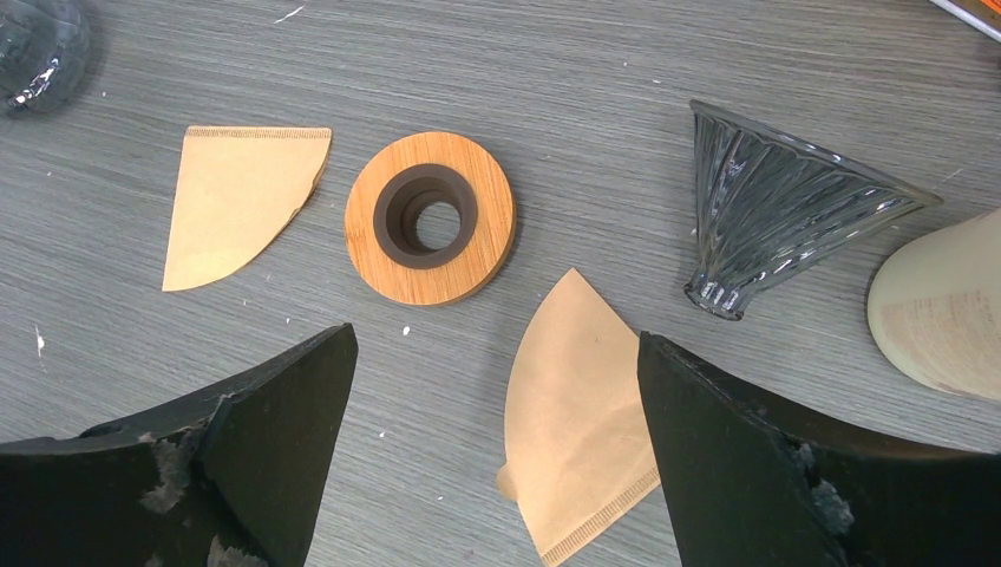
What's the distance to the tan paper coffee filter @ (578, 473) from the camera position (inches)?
approximately 10.6 in
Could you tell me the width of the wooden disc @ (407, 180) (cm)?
approximately 10.1 cm
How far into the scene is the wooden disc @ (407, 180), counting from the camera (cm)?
approximately 29.1 cm
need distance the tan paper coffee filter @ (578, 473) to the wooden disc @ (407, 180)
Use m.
approximately 0.187 m
